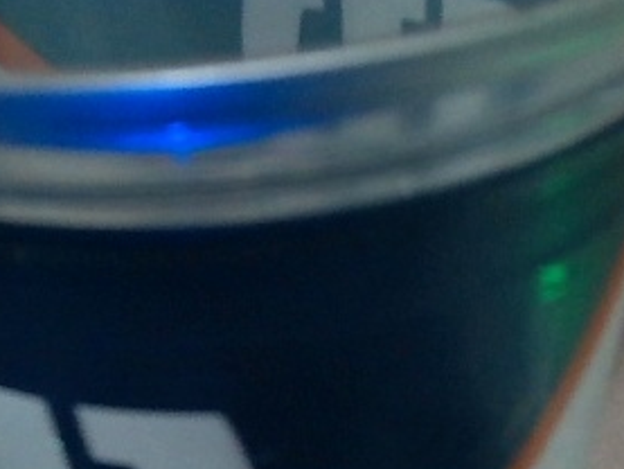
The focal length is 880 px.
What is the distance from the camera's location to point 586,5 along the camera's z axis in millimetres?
117

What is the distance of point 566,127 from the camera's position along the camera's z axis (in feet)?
0.394

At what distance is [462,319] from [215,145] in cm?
4.0

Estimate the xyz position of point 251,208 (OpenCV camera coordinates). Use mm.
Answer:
(-7, -3, 100)

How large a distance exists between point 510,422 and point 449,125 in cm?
4.9

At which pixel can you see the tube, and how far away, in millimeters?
(203, 420), 97 millimeters

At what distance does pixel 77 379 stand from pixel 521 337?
0.063 meters

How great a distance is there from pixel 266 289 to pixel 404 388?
0.077 feet

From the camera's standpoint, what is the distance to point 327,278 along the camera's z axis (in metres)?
0.100

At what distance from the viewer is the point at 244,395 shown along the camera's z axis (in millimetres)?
97

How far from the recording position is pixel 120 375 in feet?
0.317

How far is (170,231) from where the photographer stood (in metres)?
0.094

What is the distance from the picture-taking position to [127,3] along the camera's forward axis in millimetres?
125

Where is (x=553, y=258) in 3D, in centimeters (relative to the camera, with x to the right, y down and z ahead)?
(3.5, 0.4, 12.6)

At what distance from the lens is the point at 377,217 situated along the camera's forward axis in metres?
0.105
